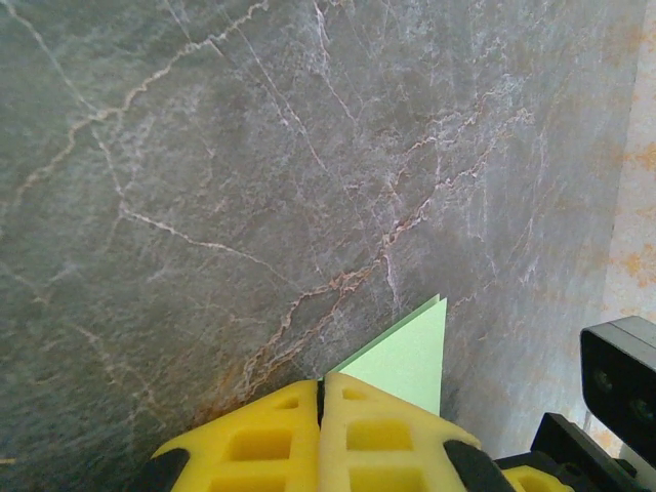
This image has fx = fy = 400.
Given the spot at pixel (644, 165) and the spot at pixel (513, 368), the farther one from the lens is the spot at pixel (644, 165).
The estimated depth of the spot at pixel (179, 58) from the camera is 2.4 inches.
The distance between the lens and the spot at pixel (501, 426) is 9.2 inches.
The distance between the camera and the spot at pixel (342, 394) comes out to 3.2 inches.
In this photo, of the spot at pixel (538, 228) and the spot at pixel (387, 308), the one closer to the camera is the spot at pixel (387, 308).
